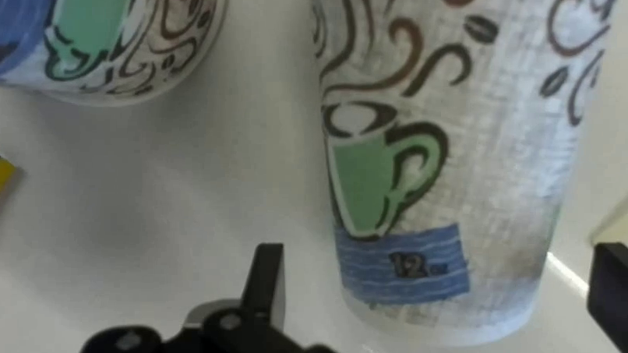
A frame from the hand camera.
camera-to-spot at [0, 3] distance (centimeters): 10.0
sensor-to-spot at [228, 142] distance (centimeters): 20.3
the spot at [451, 26] depth from viewpoint (centimeters): 11.5
depth reading for the spot at [366, 144] (centimeters): 13.5
depth of the spot at [82, 98] (centimeters): 18.9
closer to camera (the spot at [230, 329] vs the spot at [100, 151]): spot at [230, 329]
the spot at [366, 144] to the spot at [100, 151] dist (centimeters): 11.3
